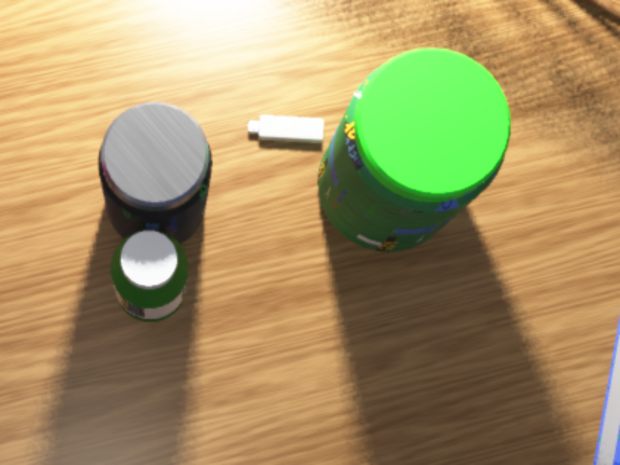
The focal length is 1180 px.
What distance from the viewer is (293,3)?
77.5 cm

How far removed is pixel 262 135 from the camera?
747mm

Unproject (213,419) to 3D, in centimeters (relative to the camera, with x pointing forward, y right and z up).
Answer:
(71.4, -5.9, -11.4)

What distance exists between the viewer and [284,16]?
0.77 meters

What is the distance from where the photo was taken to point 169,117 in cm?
62.8

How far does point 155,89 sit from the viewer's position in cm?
75.2

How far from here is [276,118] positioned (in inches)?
29.53

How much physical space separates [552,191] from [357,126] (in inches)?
7.90

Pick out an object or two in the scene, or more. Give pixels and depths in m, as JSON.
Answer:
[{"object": "plug", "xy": [288, 129], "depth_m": 0.750}, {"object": "jar", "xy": [155, 170], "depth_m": 0.622}, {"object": "bottle", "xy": [149, 275], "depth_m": 0.628}]

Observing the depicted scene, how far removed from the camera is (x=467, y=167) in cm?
61.9

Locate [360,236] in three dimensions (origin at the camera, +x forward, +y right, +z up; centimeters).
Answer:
(72.1, 3.0, -0.3)

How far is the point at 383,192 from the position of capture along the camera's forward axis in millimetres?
630
